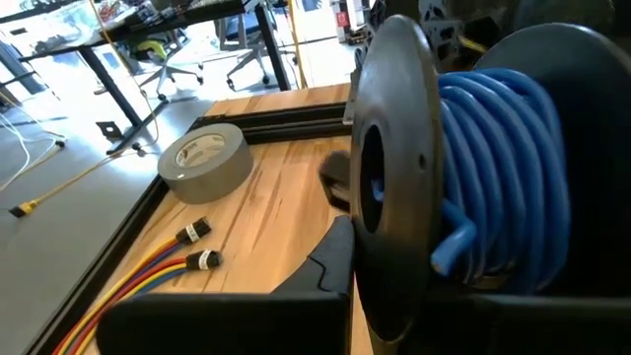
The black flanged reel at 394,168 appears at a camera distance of 3.0 inches.
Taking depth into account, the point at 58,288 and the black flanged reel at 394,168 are 78.3 inches apart.
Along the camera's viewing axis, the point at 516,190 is 3.0 inches out.
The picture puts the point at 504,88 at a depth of 3.3 inches.
